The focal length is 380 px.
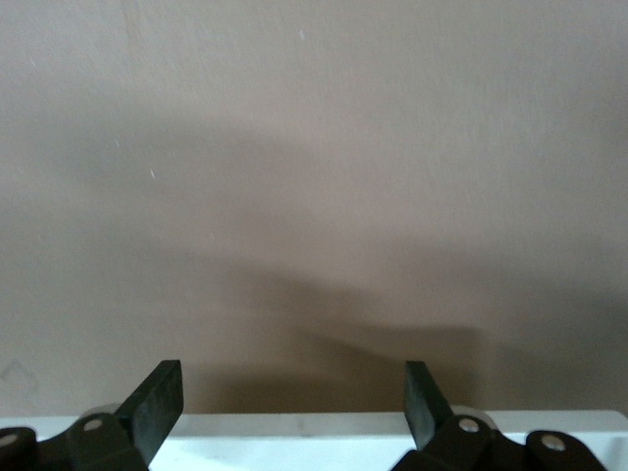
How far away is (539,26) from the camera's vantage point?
18.0 centimetres

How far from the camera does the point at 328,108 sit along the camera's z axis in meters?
0.197

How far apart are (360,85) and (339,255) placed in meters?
0.091

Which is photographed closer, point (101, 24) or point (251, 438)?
point (251, 438)

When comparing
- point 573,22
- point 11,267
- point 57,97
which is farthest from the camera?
point 11,267

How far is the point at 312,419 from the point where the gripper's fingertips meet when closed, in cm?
2.0

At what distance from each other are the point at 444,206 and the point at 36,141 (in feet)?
0.756

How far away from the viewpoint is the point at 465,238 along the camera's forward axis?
20.8 cm

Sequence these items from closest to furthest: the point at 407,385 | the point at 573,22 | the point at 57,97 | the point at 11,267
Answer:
the point at 407,385
the point at 573,22
the point at 57,97
the point at 11,267

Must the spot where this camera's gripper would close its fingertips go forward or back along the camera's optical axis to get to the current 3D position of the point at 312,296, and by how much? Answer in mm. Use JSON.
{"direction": "forward", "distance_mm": 59}

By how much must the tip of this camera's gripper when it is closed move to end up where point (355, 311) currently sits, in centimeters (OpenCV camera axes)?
(3.3, -2.0, 5.9)

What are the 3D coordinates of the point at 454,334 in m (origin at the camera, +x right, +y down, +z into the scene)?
(0.081, 0.056, 0.223)

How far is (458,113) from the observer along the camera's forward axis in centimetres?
19.3

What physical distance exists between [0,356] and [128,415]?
20.4cm

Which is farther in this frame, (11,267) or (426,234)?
(11,267)

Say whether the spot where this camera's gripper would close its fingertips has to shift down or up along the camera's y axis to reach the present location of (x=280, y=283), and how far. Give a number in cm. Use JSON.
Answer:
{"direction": "up", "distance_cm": 3.7}

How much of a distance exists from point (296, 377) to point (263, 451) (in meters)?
0.076

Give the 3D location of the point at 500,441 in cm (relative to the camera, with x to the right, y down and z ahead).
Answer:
(5.2, 5.6, 10.6)

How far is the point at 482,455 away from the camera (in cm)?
9.6

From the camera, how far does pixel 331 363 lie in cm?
23.4

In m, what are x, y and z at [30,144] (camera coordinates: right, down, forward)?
(-0.162, -0.054, 0.213)

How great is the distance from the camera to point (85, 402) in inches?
10.02

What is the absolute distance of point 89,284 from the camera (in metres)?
0.232

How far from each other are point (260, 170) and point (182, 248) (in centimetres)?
6.6

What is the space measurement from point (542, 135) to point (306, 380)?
0.192 metres

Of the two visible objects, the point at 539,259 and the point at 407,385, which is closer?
the point at 407,385

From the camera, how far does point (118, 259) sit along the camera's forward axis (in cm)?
22.7
